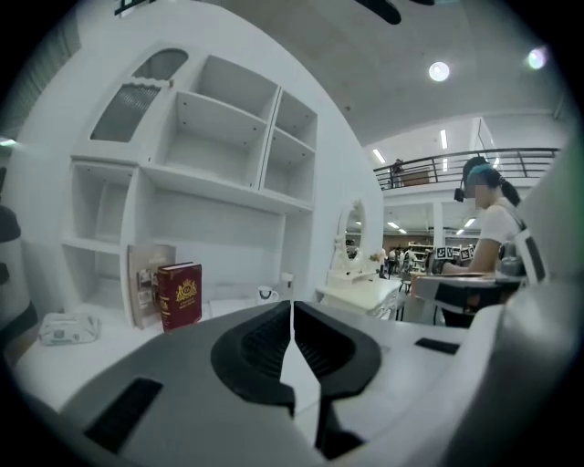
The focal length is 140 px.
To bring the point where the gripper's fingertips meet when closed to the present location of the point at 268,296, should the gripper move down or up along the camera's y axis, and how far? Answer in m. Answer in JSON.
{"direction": "down", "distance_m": 0.244}

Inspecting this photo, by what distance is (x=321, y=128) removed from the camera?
109.1 centimetres

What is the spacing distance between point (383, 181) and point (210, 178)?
17.947ft

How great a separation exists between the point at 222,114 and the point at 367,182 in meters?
1.85

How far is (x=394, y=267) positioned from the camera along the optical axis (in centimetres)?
460.1

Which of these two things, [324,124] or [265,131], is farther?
[324,124]

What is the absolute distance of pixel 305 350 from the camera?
0.283ft

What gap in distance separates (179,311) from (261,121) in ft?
2.60

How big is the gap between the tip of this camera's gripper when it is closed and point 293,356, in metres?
0.40

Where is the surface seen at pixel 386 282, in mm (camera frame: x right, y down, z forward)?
(1118, 574, 1393)

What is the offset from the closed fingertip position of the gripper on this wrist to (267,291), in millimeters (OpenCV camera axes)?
(-120, 217, 503)

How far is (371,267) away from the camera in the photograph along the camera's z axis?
1621 mm

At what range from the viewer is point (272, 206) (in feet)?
2.24

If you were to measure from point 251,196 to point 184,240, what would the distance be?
0.38 meters

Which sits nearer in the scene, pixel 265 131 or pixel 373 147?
pixel 265 131

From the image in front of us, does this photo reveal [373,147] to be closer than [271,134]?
No

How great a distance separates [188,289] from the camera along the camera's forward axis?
389 mm

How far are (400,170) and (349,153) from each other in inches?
155.96

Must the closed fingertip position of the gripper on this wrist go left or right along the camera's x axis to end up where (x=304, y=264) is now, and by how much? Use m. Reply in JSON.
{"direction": "right", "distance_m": 0.056}

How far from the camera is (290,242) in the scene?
800 millimetres

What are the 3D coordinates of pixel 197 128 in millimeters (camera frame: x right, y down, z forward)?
(-464, -522, 501)

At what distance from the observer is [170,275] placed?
1.041ft

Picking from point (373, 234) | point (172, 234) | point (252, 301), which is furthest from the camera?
point (373, 234)

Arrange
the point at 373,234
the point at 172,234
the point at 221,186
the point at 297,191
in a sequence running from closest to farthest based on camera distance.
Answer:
the point at 221,186
the point at 172,234
the point at 297,191
the point at 373,234

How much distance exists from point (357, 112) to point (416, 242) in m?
5.62

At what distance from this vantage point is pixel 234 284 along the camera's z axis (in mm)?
696

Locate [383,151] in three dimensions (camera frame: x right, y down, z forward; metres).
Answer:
(3.724, -3.326, 4.491)
